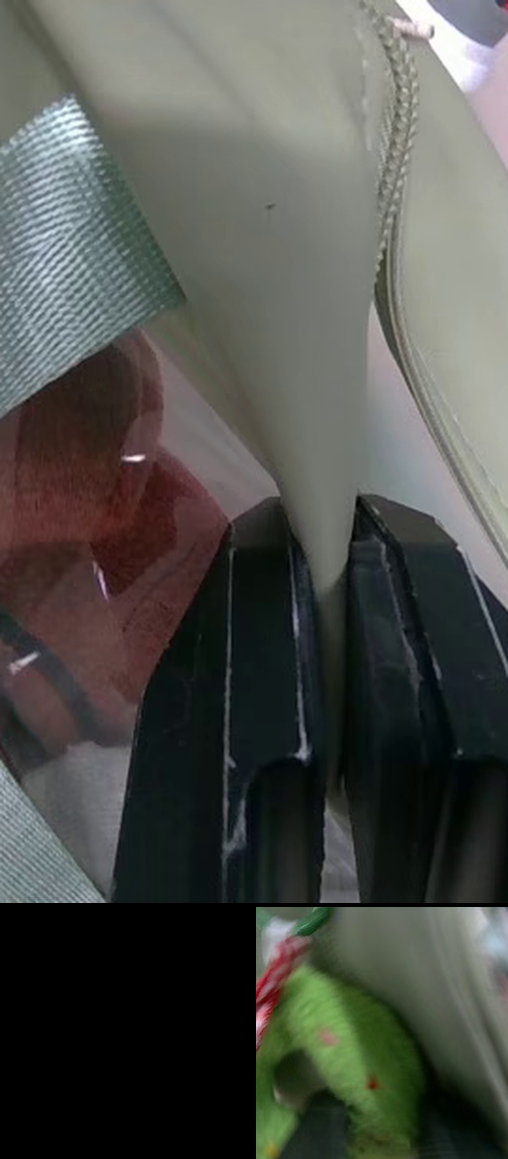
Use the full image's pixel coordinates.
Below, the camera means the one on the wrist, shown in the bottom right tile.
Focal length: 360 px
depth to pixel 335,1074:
7 cm
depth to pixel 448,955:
6 cm
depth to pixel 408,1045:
8 cm
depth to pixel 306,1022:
8 cm
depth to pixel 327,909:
8 cm
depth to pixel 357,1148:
8 cm
